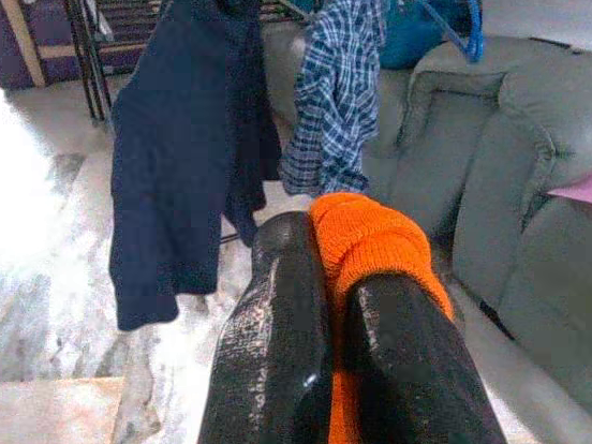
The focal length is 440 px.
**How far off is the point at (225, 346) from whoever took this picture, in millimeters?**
I'd say 64 millimeters.

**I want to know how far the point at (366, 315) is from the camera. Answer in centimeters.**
6.2 centimeters.

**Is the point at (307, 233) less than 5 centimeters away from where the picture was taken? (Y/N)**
N

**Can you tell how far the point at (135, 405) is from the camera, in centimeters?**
The point at (135, 405) sits about 86.0 centimeters away.

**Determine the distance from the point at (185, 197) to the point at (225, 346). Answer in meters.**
The distance is about 0.450 meters.

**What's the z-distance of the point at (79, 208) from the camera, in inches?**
The depth is 50.1 inches.

